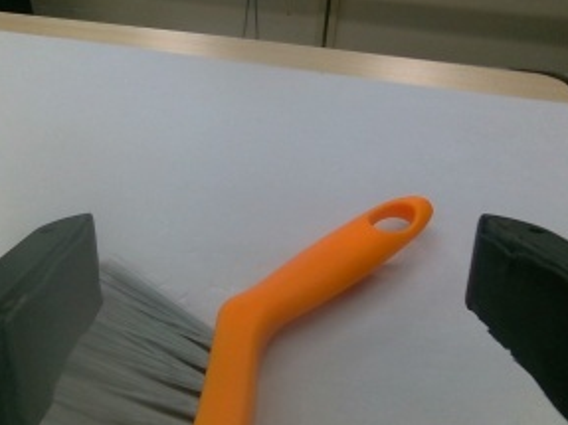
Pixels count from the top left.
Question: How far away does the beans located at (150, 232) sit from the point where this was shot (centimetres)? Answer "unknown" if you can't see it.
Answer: unknown

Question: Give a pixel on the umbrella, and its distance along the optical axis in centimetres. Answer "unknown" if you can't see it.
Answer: unknown

